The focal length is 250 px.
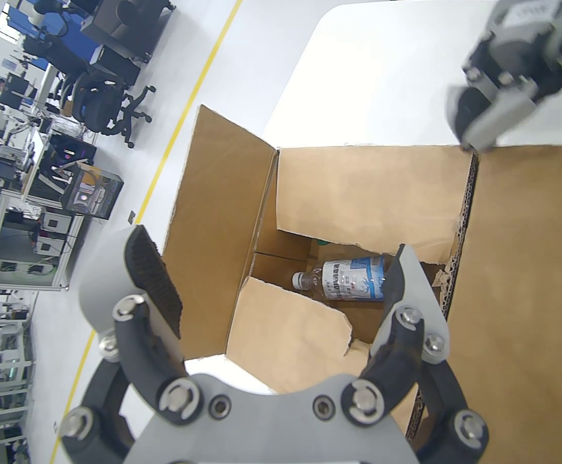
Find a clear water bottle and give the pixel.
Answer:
(352,279)

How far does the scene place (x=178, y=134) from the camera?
2.07 metres

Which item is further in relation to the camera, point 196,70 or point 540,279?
point 196,70

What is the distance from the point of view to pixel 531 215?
0.19m

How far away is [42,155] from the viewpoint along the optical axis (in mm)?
2185

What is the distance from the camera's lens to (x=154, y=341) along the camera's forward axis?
73mm

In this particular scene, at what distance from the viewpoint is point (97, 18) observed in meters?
2.29

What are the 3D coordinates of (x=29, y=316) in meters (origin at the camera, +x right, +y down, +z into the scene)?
(-4.404, 1.471, 3.871)

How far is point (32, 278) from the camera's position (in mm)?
2704

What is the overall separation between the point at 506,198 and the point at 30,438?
5.65m

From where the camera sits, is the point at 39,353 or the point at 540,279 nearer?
the point at 540,279

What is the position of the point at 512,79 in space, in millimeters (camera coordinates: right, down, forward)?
(164, -108, 162)

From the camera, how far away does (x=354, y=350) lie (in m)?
0.25

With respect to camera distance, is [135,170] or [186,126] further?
[135,170]

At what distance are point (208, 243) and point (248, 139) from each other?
144 mm

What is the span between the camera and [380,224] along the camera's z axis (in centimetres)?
25.9

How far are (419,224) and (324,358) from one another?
0.17 metres

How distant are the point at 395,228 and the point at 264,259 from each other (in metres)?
0.18
